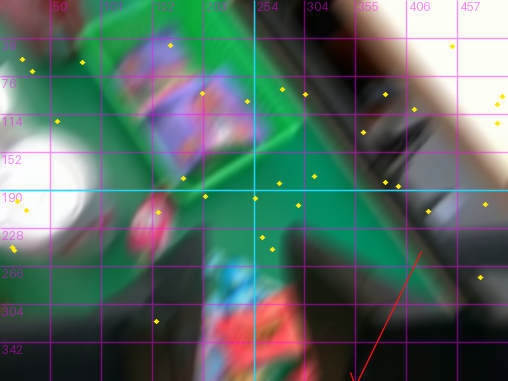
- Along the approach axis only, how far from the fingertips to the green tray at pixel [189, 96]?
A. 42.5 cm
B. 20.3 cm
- B.
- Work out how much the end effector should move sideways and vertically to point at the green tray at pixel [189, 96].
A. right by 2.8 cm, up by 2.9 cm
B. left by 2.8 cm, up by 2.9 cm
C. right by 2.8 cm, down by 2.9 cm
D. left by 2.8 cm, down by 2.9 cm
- B.
